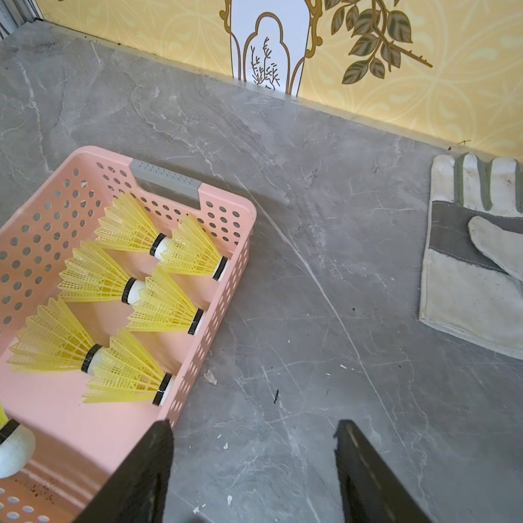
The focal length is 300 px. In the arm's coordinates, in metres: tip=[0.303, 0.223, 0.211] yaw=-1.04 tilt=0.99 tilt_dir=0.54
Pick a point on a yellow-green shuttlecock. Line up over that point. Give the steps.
Yellow-green shuttlecock: pixel (97, 281)
Where the gripper would land: (250, 446)
Error right in the picture ~ -0.158 m
Error up in the picture ~ 0.136 m
Picture right, in the arm's axes = (cos(yaw), sin(yaw)) = (cos(-1.04), sin(-1.04)) = (0.506, -0.862)
Picture up, in the arm's axes = (-sin(yaw), cos(yaw)) = (0.862, 0.506)
Move = error right * picture right + error up * picture up = -0.158 * (0.506, -0.862) + 0.136 * (0.862, 0.506) = (0.037, 0.205) m
Goal = tip + move = (0.303, 0.223) + (0.037, 0.205) = (0.340, 0.428) m
Distance to move = sqrt(0.037**2 + 0.205**2) = 0.208 m
Already lined up (within 0.02 m)? 0.208 >= 0.02, so no
